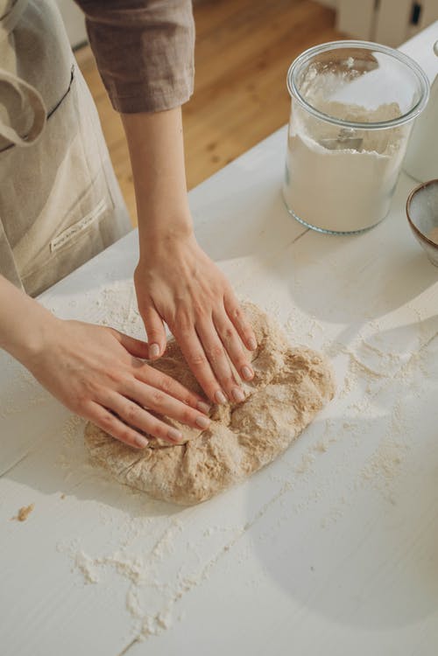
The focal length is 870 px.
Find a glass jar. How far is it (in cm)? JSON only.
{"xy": [349, 132], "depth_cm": 89.8}
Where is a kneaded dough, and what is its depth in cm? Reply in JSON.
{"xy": [229, 426], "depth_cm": 84.0}
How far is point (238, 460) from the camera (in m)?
0.81
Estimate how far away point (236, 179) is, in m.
1.04
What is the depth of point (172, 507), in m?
0.80
